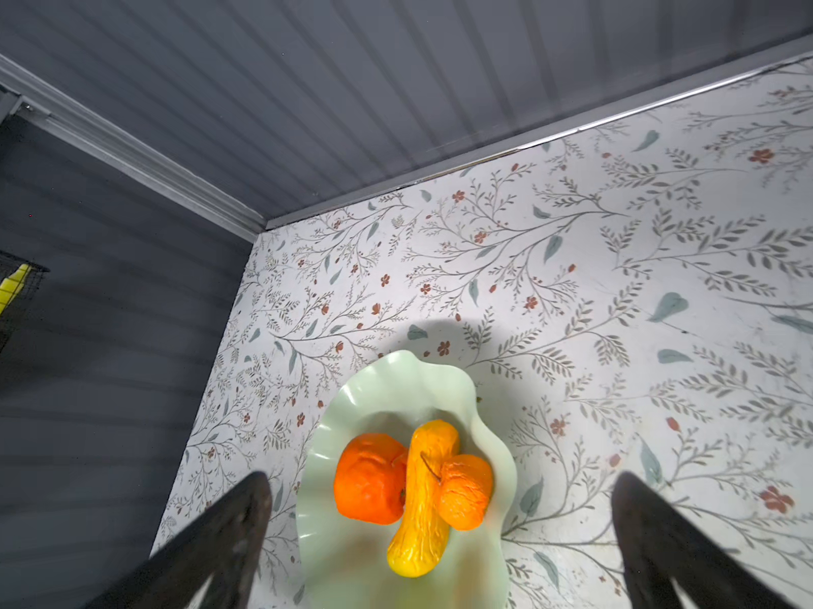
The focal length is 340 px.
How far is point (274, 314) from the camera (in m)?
0.588
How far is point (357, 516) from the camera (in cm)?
30.3
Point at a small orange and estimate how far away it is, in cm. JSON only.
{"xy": [370, 478], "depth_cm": 30.3}
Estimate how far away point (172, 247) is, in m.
0.646
